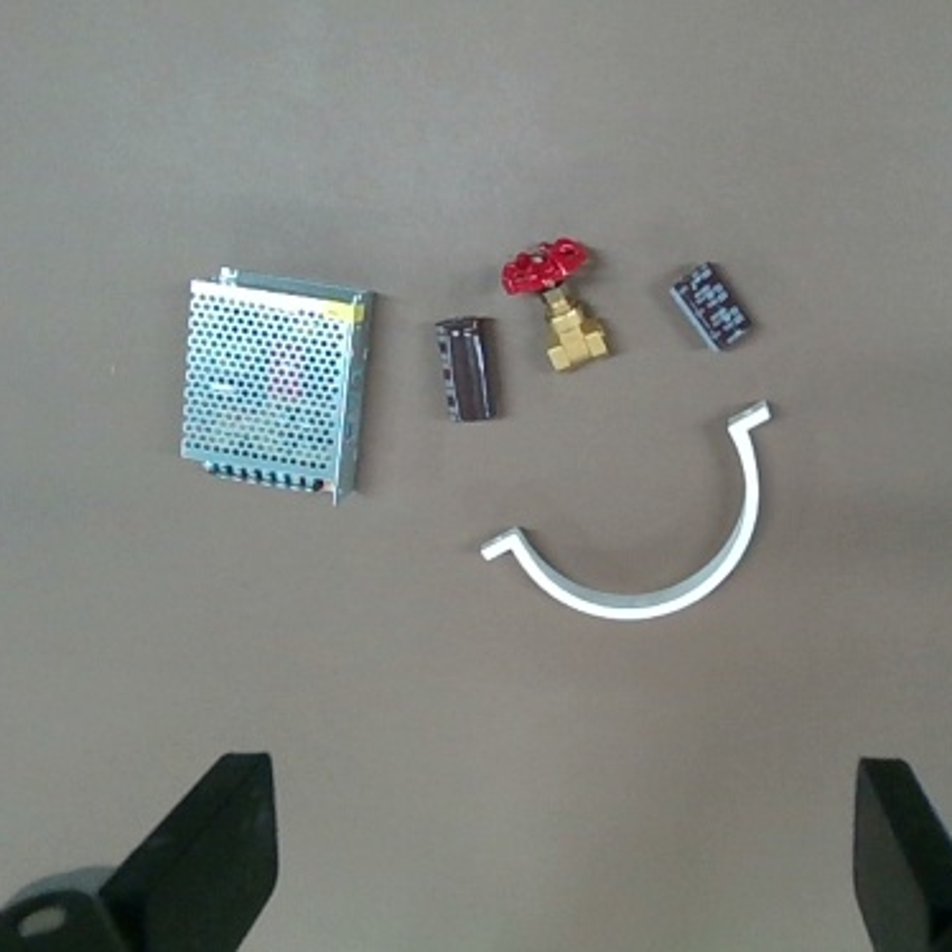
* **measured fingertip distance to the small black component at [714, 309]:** 17.5 in
